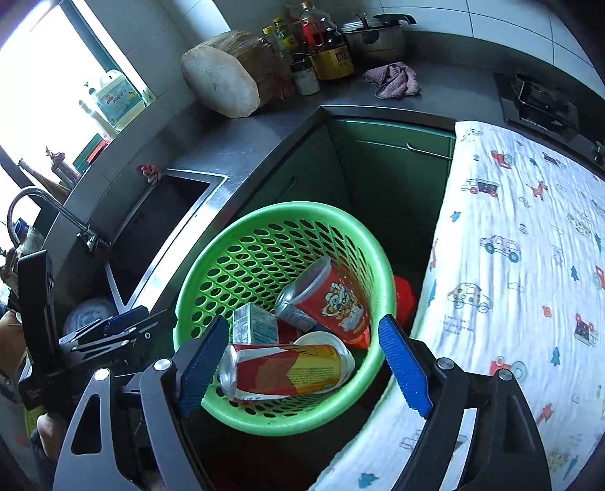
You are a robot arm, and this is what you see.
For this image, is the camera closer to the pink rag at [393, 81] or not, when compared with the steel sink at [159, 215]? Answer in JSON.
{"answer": true}
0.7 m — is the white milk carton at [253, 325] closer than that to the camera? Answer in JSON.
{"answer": true}
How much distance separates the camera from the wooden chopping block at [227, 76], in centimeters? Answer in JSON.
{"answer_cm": 46.1}
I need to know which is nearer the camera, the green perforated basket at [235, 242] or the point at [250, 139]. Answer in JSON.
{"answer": "green perforated basket at [235, 242]"}
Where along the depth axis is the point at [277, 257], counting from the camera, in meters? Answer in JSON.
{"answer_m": 0.368}
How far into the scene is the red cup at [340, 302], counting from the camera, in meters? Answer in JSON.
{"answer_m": 0.304}
